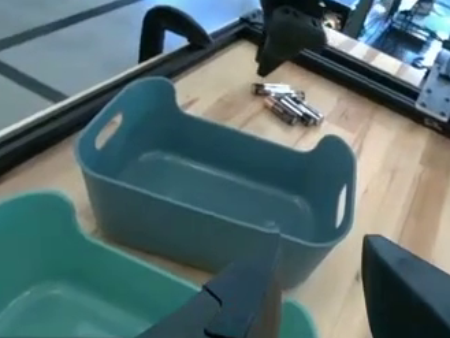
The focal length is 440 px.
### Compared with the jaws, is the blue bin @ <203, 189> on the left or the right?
left

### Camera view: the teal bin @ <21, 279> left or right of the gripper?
left

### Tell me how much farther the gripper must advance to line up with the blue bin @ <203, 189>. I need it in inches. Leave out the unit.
11.5

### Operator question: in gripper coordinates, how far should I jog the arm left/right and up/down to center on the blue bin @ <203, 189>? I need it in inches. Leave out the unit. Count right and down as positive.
-3.4, 3.7

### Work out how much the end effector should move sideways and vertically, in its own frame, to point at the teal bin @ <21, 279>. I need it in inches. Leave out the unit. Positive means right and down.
-7.3, 4.2

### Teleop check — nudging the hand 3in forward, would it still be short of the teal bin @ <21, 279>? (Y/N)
Y.

